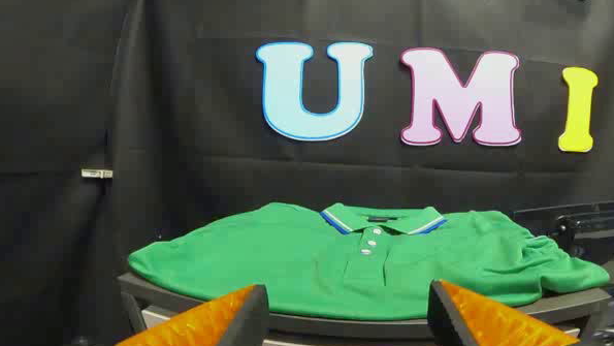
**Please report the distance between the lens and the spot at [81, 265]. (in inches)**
About 34.5 in.

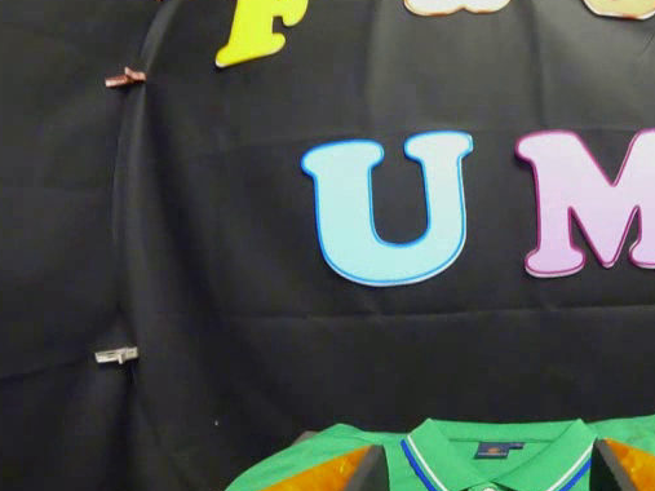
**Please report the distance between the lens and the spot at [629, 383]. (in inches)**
About 24.9 in.

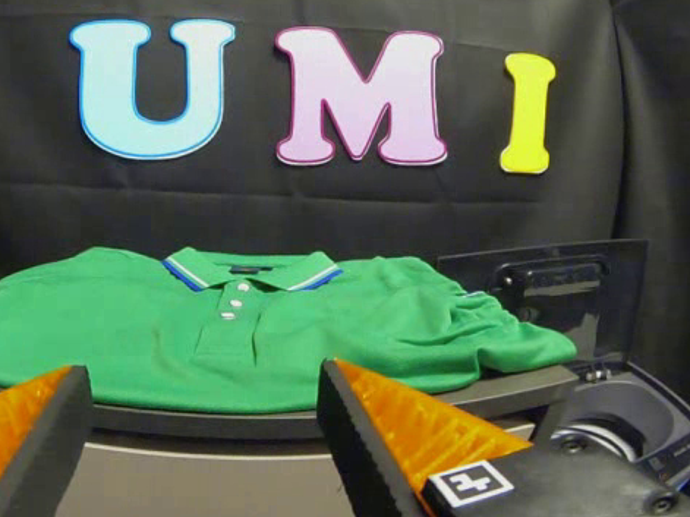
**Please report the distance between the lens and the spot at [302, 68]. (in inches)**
About 34.8 in.

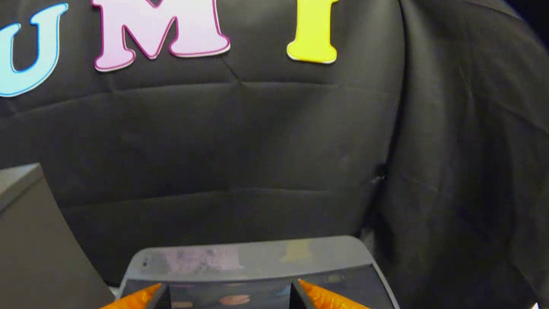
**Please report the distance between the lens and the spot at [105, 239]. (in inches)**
About 26.4 in.

